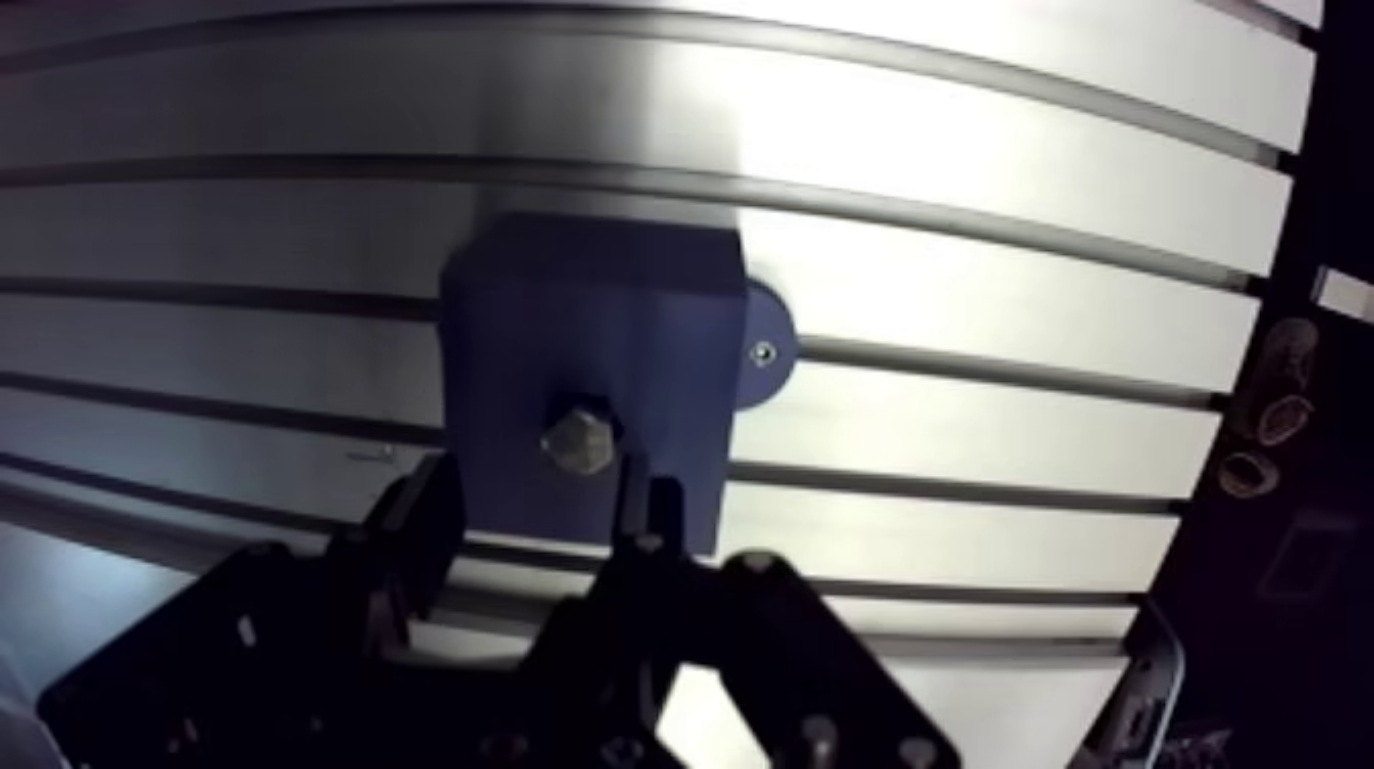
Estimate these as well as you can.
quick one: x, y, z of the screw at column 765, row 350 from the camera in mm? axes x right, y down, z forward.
(28, -18, 249)
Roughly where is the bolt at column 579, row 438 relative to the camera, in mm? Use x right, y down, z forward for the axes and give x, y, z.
(-24, 8, 189)
